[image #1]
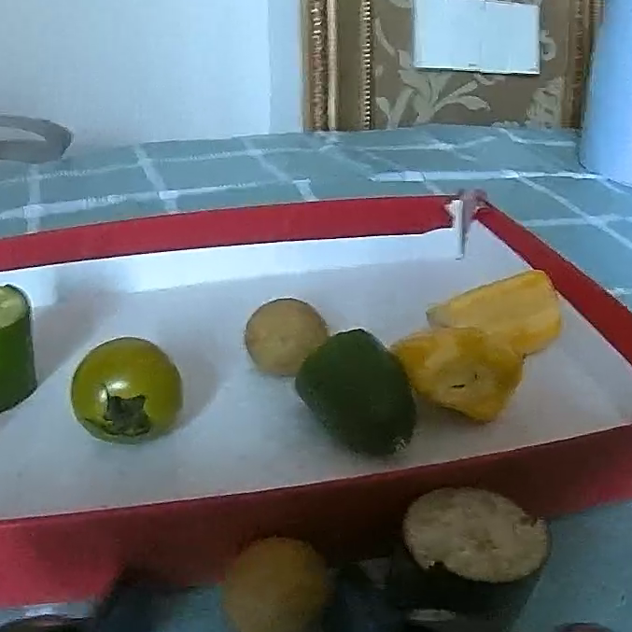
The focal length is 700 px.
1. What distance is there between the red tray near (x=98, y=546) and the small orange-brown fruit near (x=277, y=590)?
4.3 cm
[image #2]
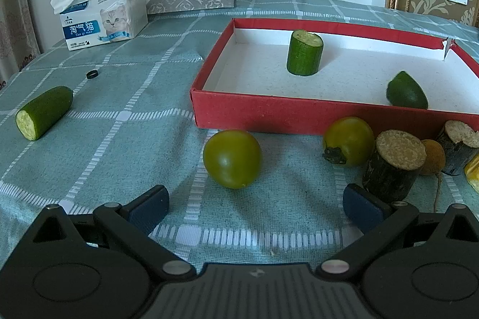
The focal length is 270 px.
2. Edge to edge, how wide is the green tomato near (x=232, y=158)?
3.5 cm
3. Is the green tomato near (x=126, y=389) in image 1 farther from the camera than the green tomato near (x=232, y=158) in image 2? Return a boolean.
True
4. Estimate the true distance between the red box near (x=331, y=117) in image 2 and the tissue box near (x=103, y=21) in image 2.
37.2 cm
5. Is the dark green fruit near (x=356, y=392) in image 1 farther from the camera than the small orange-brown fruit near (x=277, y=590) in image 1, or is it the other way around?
The dark green fruit
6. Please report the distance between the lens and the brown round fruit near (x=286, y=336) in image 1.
24.2 cm
